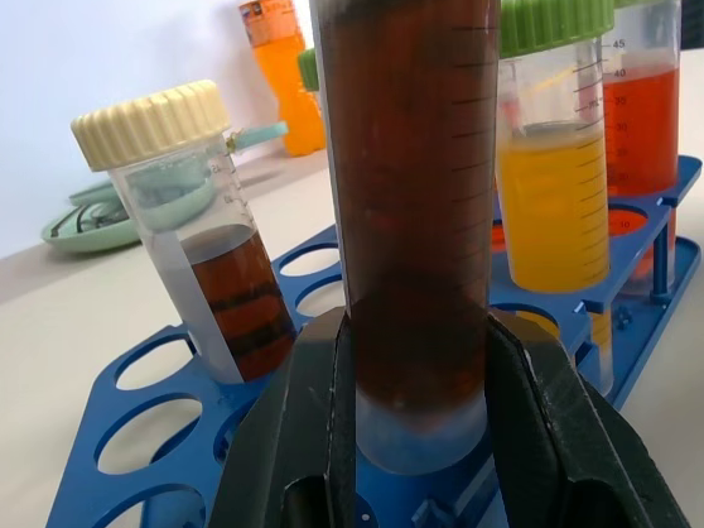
Please compare point <183, 456> and point <255, 421> and say which is nearer to the camera. -> point <255, 421>
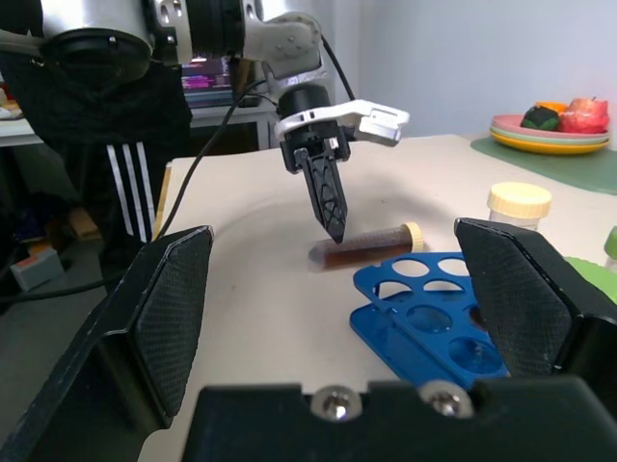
Please compare point <216, 209> and point <121, 401> and say which is nearer to the camera. -> point <121, 401>
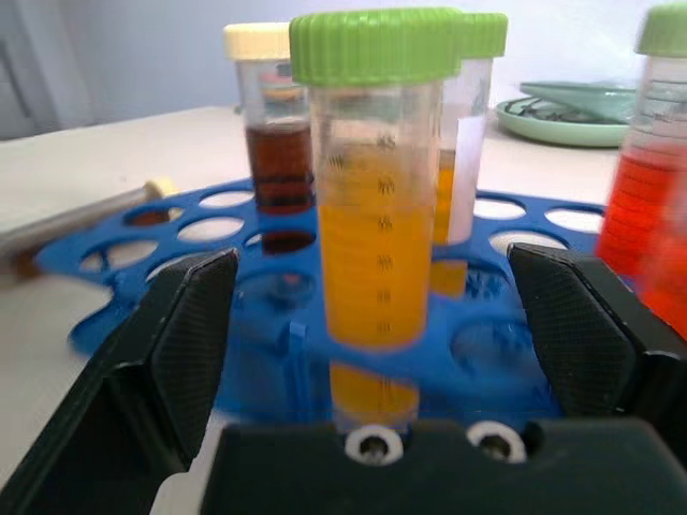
Please compare point <581, 24> and point <422, 112> and say which is nearer to the camera. -> point <422, 112>
